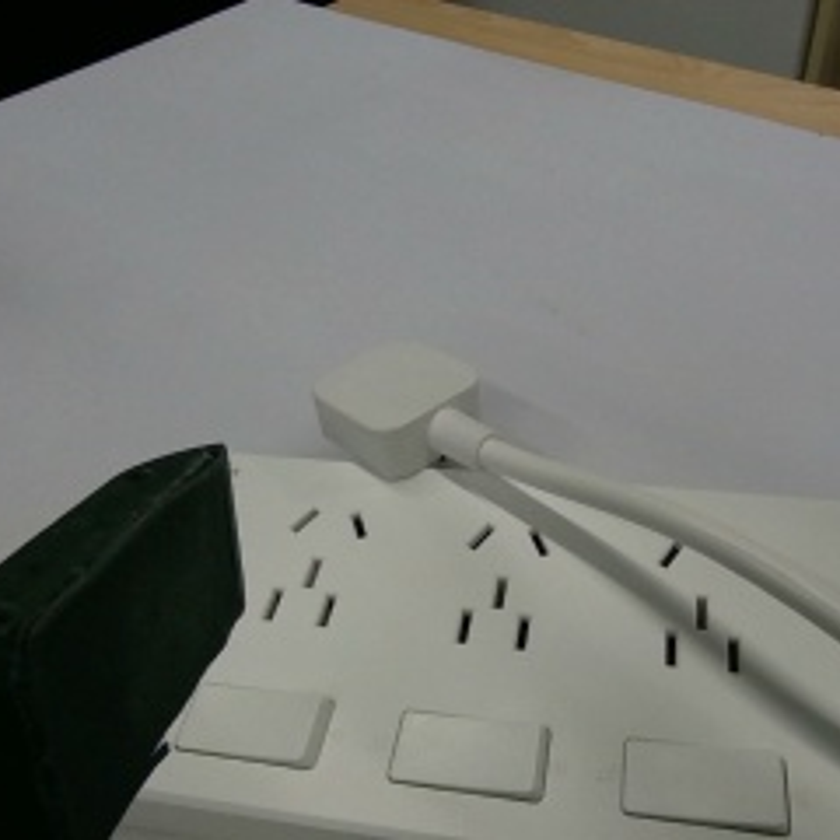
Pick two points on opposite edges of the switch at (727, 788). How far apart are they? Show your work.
Physical span ≈ 2.9 cm
Edge pixels: (626, 780), (786, 794)
Apparent span = √((786 - 626)² + (794 - 780)²) = 161 px
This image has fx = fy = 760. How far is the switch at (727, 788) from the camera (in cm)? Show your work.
Distance from the camera = focal length · physical span / apparent span = 760 · 2.9 / 161 = 13.7 cm
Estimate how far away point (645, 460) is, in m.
0.222
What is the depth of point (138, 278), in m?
0.301
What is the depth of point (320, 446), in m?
0.233
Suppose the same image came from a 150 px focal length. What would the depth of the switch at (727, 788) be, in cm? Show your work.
Distance from the camera = focal length · physical span / apparent span = 150 · 2.9 / 161 = 2.7 cm
